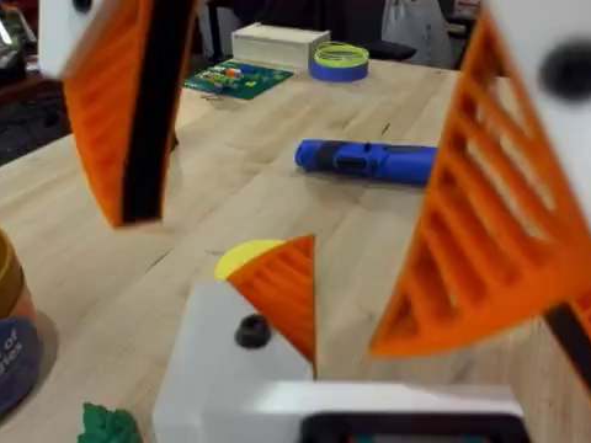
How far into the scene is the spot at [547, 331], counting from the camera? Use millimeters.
It's roughly 361 millimeters from the lens.
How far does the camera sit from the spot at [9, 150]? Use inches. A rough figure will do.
It's 110 inches away.
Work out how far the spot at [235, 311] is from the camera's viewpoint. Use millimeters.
It's about 119 millimeters away.
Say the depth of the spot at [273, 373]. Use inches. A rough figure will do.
That's 4 inches.
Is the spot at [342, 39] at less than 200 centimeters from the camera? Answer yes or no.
yes
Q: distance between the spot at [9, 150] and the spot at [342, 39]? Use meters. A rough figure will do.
About 2.32 meters, straight-line.
